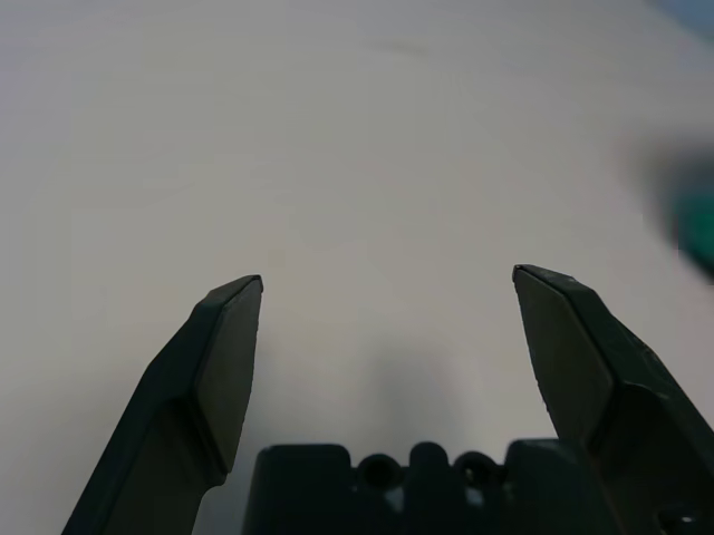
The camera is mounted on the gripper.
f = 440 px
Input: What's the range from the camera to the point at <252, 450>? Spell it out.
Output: sixteen centimetres
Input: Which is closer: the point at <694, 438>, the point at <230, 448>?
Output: the point at <694, 438>
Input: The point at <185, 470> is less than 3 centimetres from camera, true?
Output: no
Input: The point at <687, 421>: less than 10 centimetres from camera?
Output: yes
